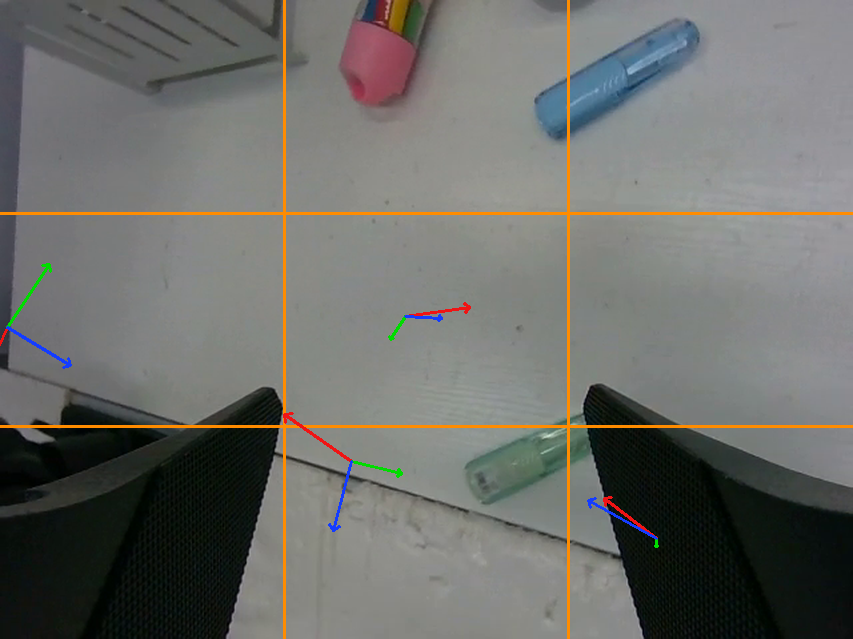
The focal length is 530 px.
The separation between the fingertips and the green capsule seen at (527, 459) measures 158 mm.
